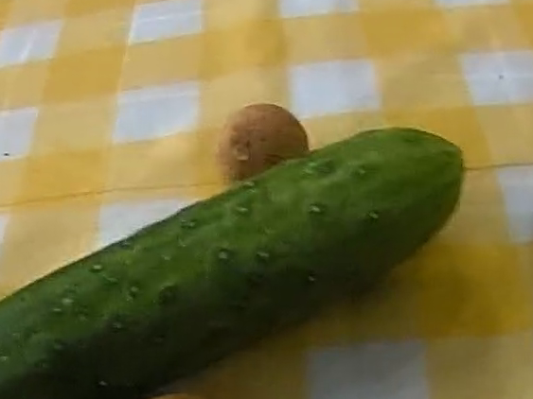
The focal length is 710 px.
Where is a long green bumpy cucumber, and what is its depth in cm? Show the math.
Position in the image: (253, 260)
Edges: (146, 227), (211, 363)
Apparent span = √((211 − 146)² + (363 − 227)²) = 151 px
Actual span ≈ 3.6 cm
Distance from the camera = focal length × actual span / apparent span = 710 × 3.6 / 151 = 16.9 cm
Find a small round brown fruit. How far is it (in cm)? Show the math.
Position in the image: (263, 136)
Edges: (217, 155), (298, 121)
Apparent span = √((298 − 217)² + (155 − 121)²) = 88 px
Actual span ≈ 2.6 cm
Distance from the camera = focal length × actual span / apparent span = 710 × 2.6 / 88 = 21.0 cm
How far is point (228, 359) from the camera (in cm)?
18.4
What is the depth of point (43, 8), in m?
0.305
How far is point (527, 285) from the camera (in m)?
0.176
